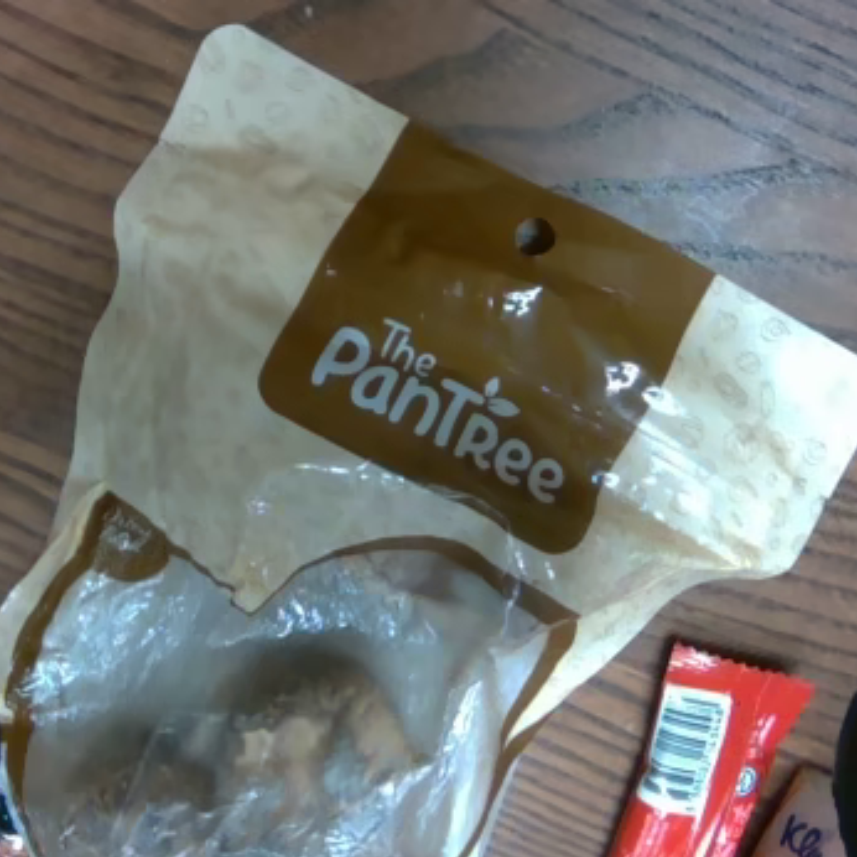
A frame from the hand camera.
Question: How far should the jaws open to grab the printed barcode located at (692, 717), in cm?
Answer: 1.5 cm

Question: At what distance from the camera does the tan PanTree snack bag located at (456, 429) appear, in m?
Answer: 0.154 m

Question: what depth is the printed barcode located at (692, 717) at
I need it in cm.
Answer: 18.9 cm

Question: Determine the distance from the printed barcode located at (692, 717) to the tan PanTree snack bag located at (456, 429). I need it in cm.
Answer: 9.5 cm

